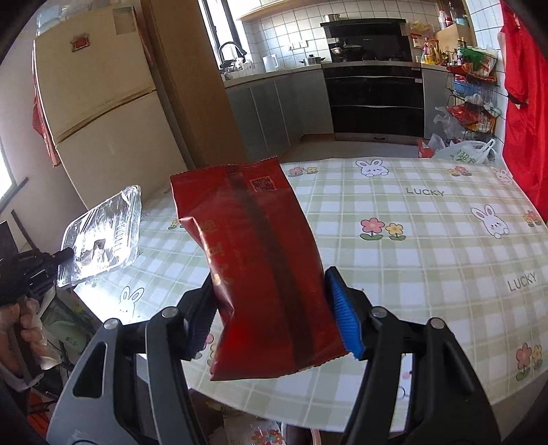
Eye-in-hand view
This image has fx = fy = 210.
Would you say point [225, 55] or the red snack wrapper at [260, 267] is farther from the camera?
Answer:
I'd go with point [225, 55].
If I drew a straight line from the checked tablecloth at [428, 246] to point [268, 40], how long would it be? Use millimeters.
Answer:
About 2823mm apart.
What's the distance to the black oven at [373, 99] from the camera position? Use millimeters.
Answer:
Roughly 1519mm.
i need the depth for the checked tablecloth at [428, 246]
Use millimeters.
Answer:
Looks like 263mm.
